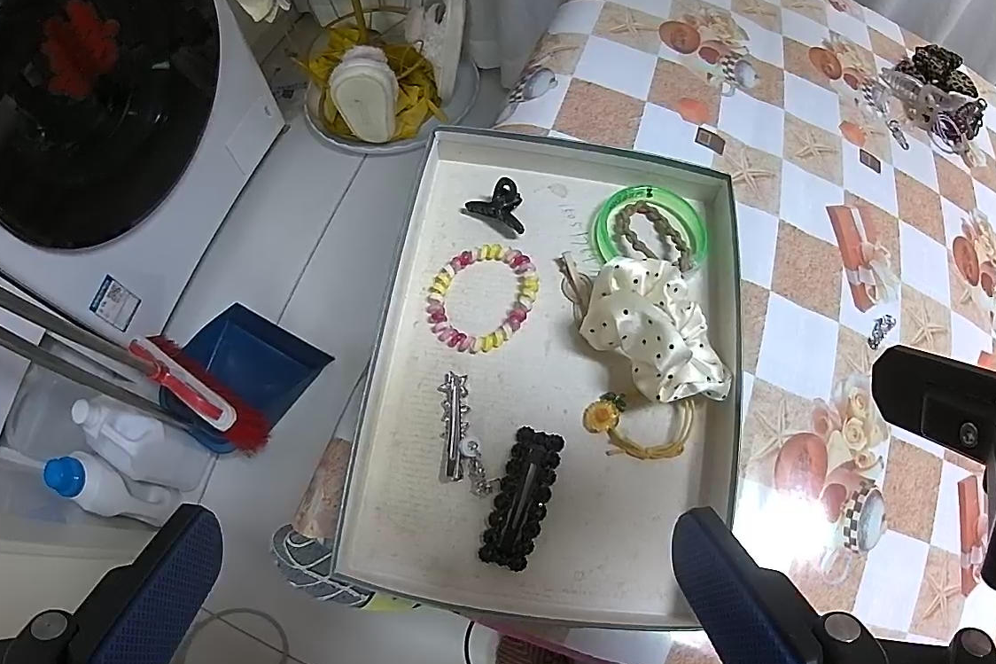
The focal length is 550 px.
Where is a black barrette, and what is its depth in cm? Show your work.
Position in the image: (519, 497)
Edge pixels: (500, 566), (545, 432)
Size in pixels = sqrt((545 - 500)^2 + (566 - 432)^2) = 141 px
Physical size: about 8.1 cm
Distance = focal length * physical size / size in pixels = 550 * 8.1 / 141 = 31.6 cm
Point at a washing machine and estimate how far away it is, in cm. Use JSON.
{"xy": [25, 41], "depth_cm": 43.4}
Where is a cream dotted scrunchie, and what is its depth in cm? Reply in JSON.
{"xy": [653, 324], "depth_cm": 27.4}
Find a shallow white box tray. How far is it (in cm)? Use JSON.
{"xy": [404, 278], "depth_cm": 34.0}
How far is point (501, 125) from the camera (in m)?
0.41
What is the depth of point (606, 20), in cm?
43.4
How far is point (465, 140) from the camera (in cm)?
35.9
